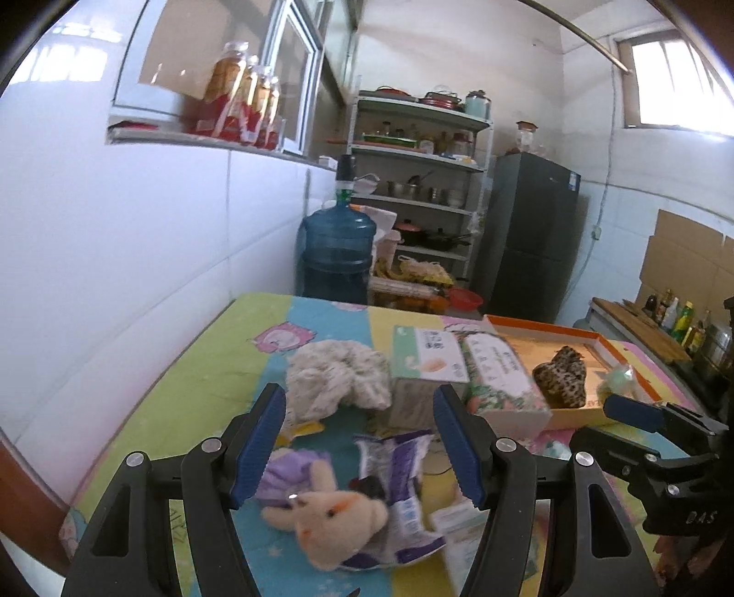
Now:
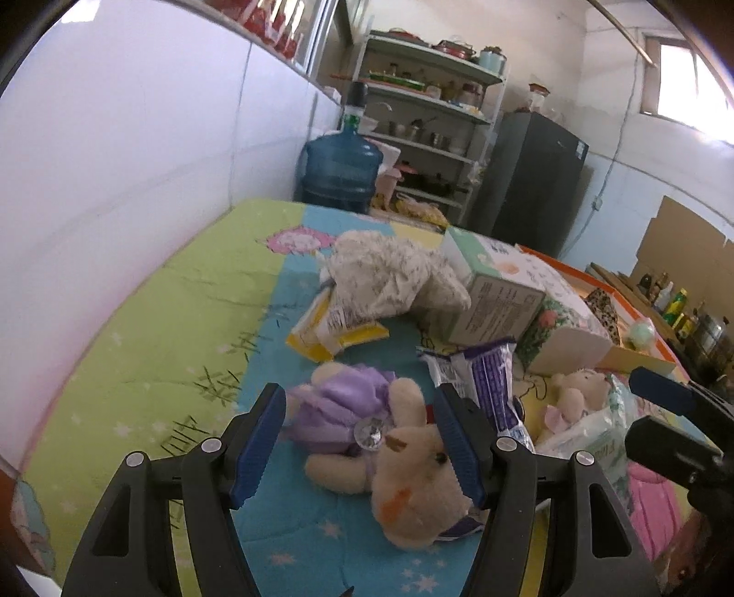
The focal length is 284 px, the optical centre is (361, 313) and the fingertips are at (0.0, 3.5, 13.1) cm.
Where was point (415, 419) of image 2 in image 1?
[325, 487]
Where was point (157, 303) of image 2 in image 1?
[170, 396]
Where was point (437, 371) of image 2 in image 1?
[364, 454]
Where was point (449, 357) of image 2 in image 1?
[383, 441]
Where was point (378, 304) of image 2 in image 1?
[310, 411]
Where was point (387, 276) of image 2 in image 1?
[321, 388]
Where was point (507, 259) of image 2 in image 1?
[436, 355]
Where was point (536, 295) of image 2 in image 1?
[458, 387]
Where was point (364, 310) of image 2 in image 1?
[303, 415]
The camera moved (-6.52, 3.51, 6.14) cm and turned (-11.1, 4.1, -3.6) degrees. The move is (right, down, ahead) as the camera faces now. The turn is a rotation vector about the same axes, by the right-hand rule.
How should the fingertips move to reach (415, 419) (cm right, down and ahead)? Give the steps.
In image 1: (325, 487)
Lens distortion: too large to triangulate
Estimated depth ≈ 11.4 cm
Right of the camera ≈ 2.3 cm
Down from the camera ≈ 4.5 cm
Offset = (right, down, depth) − fingertips = (2.3, 4.5, 11.4) − (0.0, 3.5, 13.1) = (2.3, 1.0, -1.7) cm
Is that point where the fingertips would close? maybe
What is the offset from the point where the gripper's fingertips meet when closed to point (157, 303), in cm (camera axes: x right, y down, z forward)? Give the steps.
In image 1: (170, 396)
Lens distortion: too large to triangulate
Estimated depth ≈ 17.9 cm
Right of the camera ≈ -16.0 cm
Down from the camera ≈ -0.8 cm
Offset = (right, down, depth) − fingertips = (-16.0, -0.8, 17.9) − (0.0, 3.5, 13.1) = (-16.0, -4.3, 4.8) cm
Is that point where the fingertips would close? no
